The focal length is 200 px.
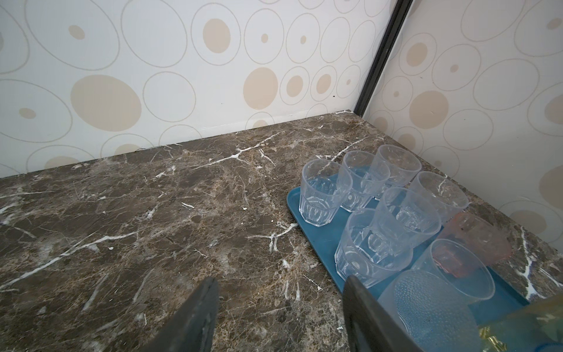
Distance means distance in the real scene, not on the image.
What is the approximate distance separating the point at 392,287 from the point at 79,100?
0.567 metres

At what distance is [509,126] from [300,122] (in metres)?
0.513

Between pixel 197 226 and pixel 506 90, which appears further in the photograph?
pixel 506 90

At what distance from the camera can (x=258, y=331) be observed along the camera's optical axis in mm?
250

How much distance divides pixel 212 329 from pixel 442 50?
76.8cm

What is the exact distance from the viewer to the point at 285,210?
38.7 centimetres

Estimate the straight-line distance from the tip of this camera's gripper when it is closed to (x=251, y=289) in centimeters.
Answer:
21.7

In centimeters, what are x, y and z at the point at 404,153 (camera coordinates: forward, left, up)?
(41.6, -26.5, 4.1)

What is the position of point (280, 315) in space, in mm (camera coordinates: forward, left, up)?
(264, -2, -177)

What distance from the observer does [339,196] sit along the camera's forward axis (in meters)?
0.311

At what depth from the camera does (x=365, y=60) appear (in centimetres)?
66.9

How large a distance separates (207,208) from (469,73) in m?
0.709

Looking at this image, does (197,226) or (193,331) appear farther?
(197,226)

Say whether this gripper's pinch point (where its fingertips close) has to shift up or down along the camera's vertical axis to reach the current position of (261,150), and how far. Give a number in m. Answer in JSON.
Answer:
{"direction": "up", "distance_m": 0.108}

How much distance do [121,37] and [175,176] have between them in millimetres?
244

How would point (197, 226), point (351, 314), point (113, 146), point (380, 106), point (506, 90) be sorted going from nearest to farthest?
point (351, 314) → point (197, 226) → point (113, 146) → point (506, 90) → point (380, 106)

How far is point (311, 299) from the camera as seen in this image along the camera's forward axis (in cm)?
28.3

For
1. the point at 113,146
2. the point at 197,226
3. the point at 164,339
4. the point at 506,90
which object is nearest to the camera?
the point at 164,339

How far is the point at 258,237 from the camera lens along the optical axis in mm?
339

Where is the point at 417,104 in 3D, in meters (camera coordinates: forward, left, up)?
(0.628, -0.439, 0.209)

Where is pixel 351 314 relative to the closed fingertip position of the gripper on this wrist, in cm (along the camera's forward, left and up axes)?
(-1.1, -3.1, -0.6)

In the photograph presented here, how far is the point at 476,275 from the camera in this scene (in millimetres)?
262

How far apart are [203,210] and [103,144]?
0.888 ft

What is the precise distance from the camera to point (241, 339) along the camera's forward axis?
24.2 cm

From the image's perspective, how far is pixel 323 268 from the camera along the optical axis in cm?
31.7

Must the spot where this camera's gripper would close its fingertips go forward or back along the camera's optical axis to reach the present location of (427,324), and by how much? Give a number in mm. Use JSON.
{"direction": "forward", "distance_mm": 95}

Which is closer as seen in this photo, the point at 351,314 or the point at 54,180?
the point at 351,314
